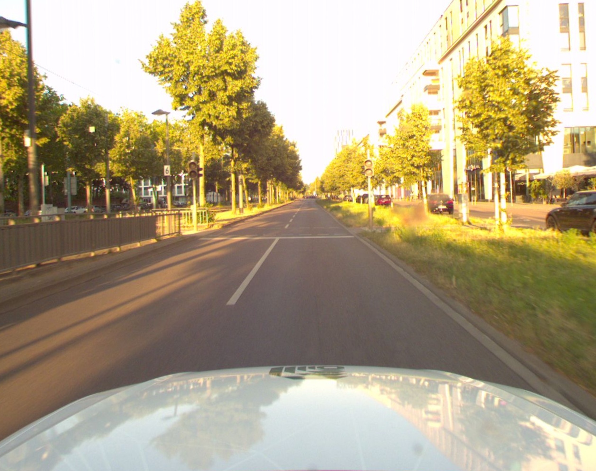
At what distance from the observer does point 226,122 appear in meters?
22.2

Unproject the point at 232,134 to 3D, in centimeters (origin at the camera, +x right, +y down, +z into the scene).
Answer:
(-375, -570, 2580)

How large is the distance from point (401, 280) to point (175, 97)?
1856 cm

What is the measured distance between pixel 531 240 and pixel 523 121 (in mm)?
3714

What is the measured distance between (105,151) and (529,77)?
31334 mm

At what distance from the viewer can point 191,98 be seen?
25544 millimetres

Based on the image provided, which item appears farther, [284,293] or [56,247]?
[56,247]

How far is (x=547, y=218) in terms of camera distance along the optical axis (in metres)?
15.5

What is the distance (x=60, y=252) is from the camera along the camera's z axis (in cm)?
915

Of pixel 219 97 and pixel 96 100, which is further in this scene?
pixel 96 100

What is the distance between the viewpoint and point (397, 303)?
6.56 metres

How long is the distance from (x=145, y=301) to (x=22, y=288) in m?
2.13

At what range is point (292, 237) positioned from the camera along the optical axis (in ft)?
56.5

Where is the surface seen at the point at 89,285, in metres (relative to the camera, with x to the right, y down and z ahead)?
(-3.69, 0.85, 8.30)

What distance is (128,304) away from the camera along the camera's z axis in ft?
22.4

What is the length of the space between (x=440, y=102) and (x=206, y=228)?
168ft

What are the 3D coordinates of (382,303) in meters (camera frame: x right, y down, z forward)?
(1.18, 0.92, 6.54)

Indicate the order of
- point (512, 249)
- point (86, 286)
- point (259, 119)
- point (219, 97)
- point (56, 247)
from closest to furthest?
point (86, 286), point (56, 247), point (512, 249), point (219, 97), point (259, 119)

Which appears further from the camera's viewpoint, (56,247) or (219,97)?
(219,97)

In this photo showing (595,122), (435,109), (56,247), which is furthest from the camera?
(435,109)

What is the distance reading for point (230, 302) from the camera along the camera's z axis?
6.82 meters

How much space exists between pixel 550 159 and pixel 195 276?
1678 inches

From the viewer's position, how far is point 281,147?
55197mm
